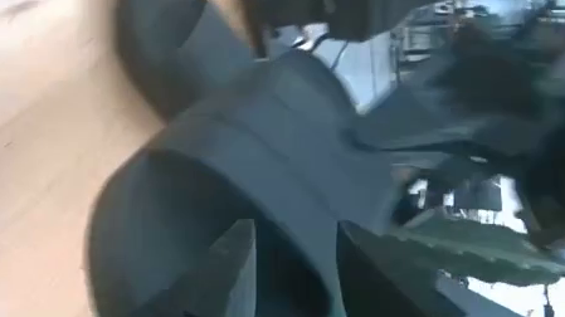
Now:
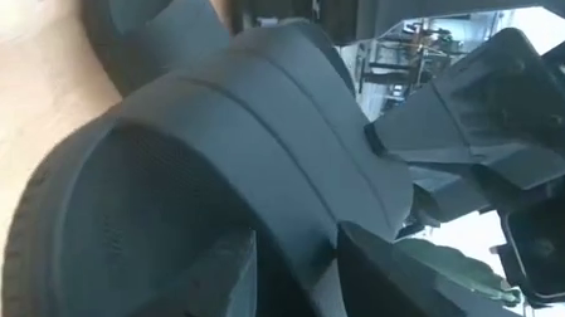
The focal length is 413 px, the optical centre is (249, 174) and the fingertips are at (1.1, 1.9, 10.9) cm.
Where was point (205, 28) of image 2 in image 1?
[228, 47]
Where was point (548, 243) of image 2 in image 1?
[551, 199]
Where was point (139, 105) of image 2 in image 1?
[167, 139]
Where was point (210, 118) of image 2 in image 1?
[222, 143]
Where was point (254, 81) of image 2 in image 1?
[255, 108]
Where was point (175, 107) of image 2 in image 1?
[196, 138]
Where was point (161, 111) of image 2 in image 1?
[185, 142]
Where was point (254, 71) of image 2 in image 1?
[255, 100]
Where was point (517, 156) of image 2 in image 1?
[495, 128]
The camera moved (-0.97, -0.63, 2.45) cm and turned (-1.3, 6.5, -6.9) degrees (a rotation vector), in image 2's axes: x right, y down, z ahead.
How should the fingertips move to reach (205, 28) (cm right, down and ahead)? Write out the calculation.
Match in image 1: (228, 47)
Lens distortion: small
Corrected for the turn = (228, 47) rotated by (1.3, -6.5, 6.9) degrees = (197, 31)
Shift in x = 197 − 205 = -8 px, too small to triangulate
Depth by eye ≈ 29.9 cm
Right of the camera = (x − centre x) × depth ÷ focal length = (205 − 249) × 29.9 ÷ 413 = -3.2 cm
Down from the camera = (y − centre y) × depth ÷ focal length = (28 − 174) × 29.9 ÷ 413 = -10.6 cm
Offset = (right, down, depth) − fingertips = (-3.2, -10.6, 29.9) − (1.1, 1.9, 10.9) = (-4.3, -12.5, 19.0) cm
Is that point where the fingertips would close? no
